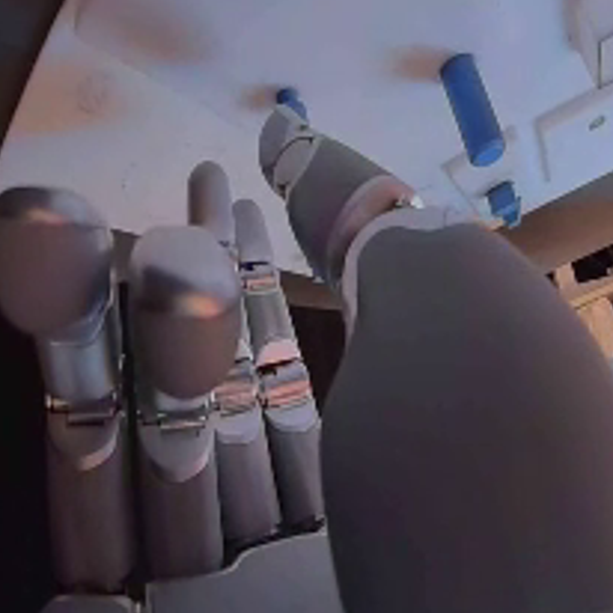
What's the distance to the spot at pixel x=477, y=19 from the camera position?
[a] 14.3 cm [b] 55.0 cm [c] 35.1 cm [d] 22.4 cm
a

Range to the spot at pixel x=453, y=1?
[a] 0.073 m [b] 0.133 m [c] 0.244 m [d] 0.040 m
b

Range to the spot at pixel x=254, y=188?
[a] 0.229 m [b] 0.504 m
a

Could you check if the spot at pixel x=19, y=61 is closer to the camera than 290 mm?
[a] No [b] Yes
b

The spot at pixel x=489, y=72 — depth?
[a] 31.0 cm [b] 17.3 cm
b

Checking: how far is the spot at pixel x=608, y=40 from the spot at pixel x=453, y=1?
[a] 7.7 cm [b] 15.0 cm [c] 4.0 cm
a

